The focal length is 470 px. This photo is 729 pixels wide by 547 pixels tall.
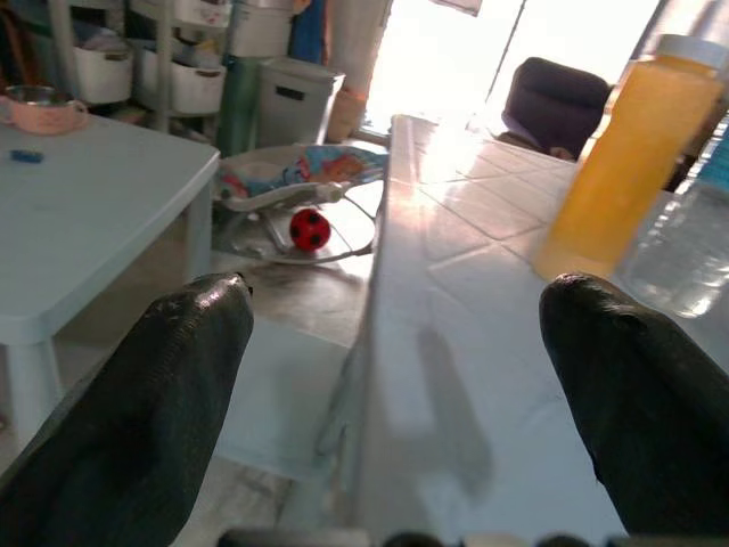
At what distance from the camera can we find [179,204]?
2.947 ft

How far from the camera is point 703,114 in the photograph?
268 mm

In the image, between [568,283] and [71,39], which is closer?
[568,283]

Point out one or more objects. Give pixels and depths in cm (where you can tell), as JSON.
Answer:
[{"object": "red ball", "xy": [308, 229]}, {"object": "orange bottle", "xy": [628, 158], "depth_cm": 28.8}, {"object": "bench", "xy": [455, 375], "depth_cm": 21.9}, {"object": "clear bottle", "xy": [690, 256]}, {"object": "low table", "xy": [80, 217]}]

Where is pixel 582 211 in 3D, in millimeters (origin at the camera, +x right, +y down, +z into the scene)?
(147, -41, 313)

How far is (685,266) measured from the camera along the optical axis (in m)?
0.33

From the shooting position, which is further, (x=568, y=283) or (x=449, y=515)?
(x=449, y=515)

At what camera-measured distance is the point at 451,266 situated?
31.9 centimetres

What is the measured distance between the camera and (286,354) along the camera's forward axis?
2.891 feet

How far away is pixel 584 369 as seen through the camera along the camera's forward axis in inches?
3.29

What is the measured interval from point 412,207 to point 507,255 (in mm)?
90

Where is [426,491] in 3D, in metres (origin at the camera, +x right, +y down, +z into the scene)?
(0.021, 0.078, 0.162)

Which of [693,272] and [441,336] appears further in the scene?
[693,272]

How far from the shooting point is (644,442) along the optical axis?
68mm

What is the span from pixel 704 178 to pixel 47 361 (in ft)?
2.42

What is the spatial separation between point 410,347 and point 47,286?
0.56 meters

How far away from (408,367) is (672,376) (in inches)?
6.13

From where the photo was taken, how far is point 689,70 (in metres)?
0.26
